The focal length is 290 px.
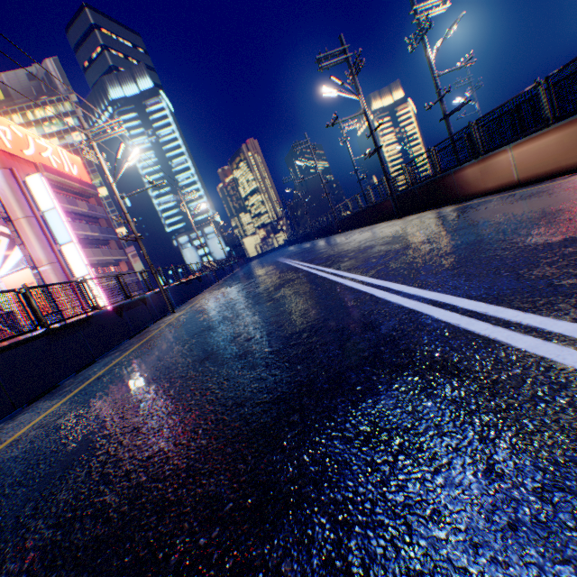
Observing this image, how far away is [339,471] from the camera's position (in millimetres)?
1412

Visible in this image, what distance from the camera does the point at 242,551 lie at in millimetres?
1212

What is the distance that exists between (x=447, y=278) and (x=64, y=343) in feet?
30.2

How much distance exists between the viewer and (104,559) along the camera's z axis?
1453 mm

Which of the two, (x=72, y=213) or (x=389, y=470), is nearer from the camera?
(x=389, y=470)

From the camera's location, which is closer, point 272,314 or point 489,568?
point 489,568

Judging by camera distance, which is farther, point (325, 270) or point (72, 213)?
point (72, 213)

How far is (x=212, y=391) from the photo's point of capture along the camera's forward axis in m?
2.98

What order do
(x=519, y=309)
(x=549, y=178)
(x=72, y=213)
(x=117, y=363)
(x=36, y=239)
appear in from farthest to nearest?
(x=72, y=213) → (x=36, y=239) → (x=549, y=178) → (x=117, y=363) → (x=519, y=309)

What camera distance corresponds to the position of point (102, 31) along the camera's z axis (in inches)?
3044

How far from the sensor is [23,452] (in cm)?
344

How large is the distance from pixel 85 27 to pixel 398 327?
116 meters

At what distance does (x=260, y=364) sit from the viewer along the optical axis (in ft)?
10.4

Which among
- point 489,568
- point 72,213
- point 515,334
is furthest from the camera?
point 72,213

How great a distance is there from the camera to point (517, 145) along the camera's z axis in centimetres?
877

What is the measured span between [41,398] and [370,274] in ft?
24.3

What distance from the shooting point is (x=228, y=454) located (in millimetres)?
1872

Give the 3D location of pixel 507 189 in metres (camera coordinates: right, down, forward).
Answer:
(7.23, -3.26, 9.54)

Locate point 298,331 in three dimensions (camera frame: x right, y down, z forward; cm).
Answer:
(14, 56, 379)

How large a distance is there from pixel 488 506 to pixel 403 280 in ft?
11.1

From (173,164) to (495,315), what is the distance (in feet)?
285

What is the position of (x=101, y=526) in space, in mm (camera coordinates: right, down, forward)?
(-1094, 1394, 1687)

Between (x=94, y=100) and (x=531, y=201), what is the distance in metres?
96.8
